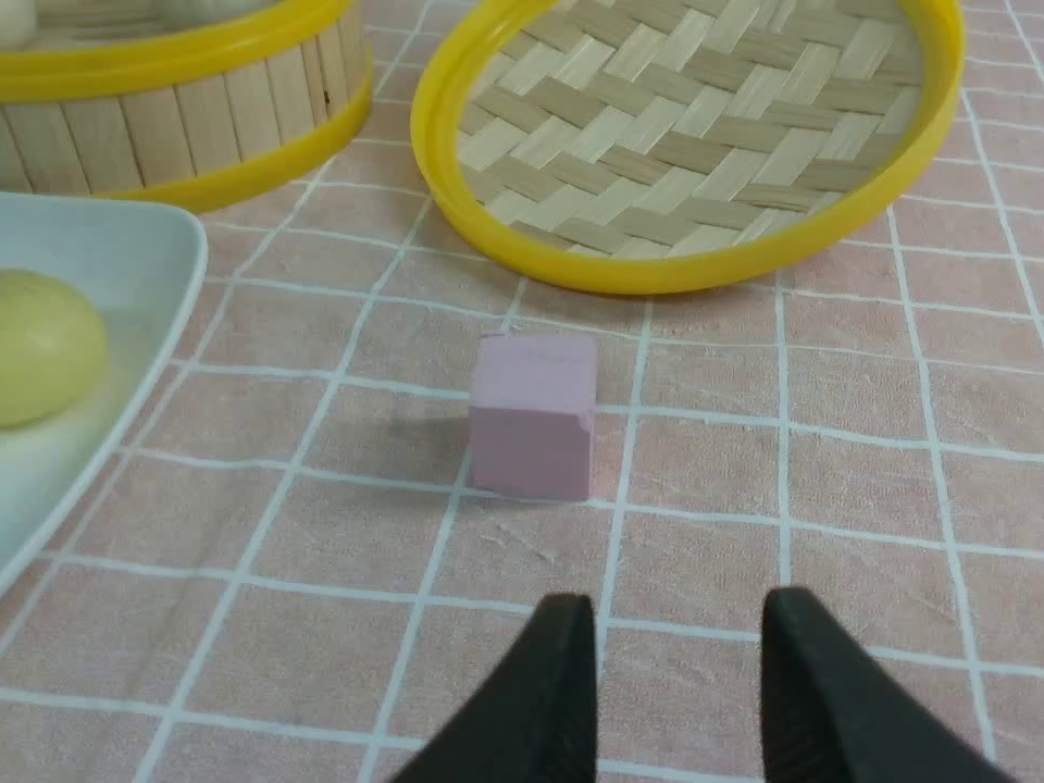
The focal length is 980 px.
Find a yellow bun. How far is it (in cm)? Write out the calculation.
Position in the image: (7, 346)
Opposite edges: (14, 269), (14, 429)
Span in pixels = 429 - 269 = 160 px
Real span: about 4.5 cm
Depth = focal length * real span / span in pixels = 980 * 4.5 / 160 = 27.6 cm
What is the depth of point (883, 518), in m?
0.292
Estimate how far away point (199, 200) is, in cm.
38.6
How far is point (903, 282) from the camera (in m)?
0.384
